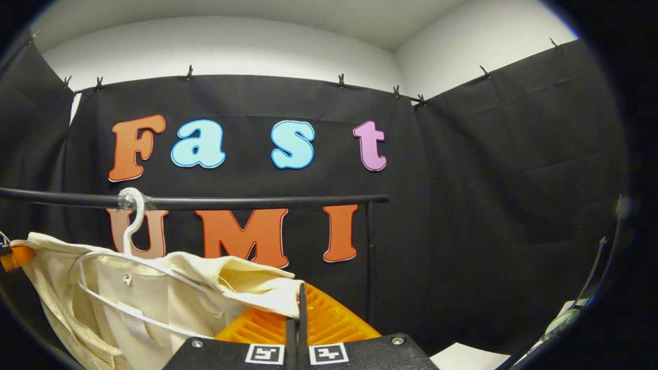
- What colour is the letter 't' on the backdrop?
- Pinkish purple
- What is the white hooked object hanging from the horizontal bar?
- A clothes hanger
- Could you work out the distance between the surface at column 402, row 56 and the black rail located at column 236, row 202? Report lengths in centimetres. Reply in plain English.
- About 258.4 cm, straight-line.
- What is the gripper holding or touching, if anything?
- The gripper is at the edge of a cream-coloured piece of cloth and appears to be touching it.
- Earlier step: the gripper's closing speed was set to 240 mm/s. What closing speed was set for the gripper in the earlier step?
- The gripper's closing speed was set to 240 mm/s.
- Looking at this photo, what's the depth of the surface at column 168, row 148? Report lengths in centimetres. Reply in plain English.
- 76.2 cm.
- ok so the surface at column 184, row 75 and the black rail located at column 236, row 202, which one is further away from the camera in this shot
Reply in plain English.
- The surface at column 184, row 75 is the farther one.
